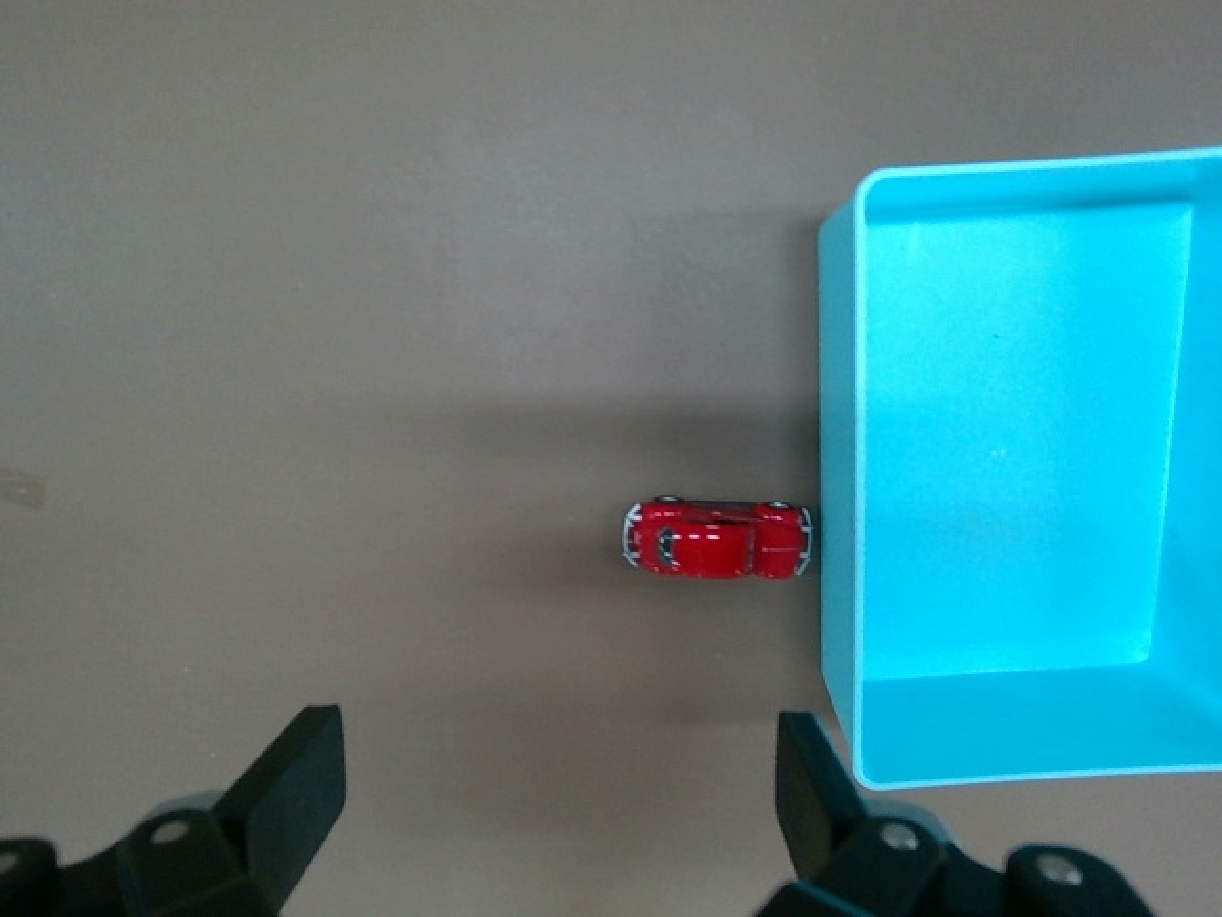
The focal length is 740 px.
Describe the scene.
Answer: A small red toy car sits on a plain grey-brown surface, just left of an empty bright blue bin. Two black gripper fingers reach in from the bottom edge of the photo.
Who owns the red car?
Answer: Can't tell from the photo.
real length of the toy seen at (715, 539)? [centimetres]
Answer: Approx. 11.5 cm
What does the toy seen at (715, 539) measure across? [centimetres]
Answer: Approx. 4.6 cm
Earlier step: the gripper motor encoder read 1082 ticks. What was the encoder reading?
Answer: The encoder read 1082 ticks.
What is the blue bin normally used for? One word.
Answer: Storage
